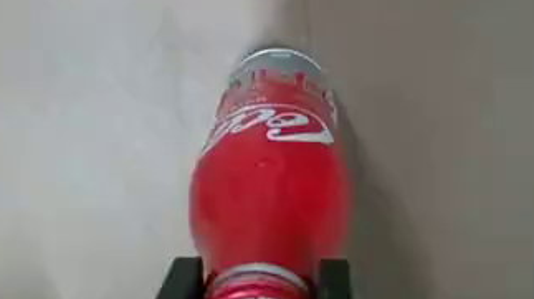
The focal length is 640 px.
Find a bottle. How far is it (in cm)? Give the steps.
Location: (270, 182)
Endpoints: (194, 236), (344, 236)
Size in the image = 344 − 194 = 150 px
Real size ≈ 4.0 cm
Depth = focal length × real size / size in the image = 640 × 4.0 / 150 = 17.1 cm
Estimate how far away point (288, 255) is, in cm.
14.7
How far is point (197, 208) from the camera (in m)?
0.17
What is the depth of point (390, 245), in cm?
32.4
